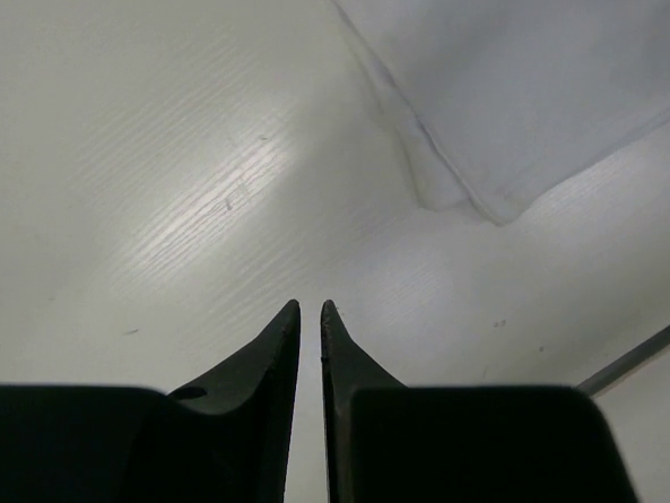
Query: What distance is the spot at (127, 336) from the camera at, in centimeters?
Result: 30.8 cm
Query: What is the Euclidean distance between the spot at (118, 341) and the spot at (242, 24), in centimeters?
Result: 22.7 cm
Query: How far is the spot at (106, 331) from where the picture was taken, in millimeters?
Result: 306 mm
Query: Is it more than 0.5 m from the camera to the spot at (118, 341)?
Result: No
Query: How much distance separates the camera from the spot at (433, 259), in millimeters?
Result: 309 mm
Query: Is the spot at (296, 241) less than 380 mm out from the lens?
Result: Yes
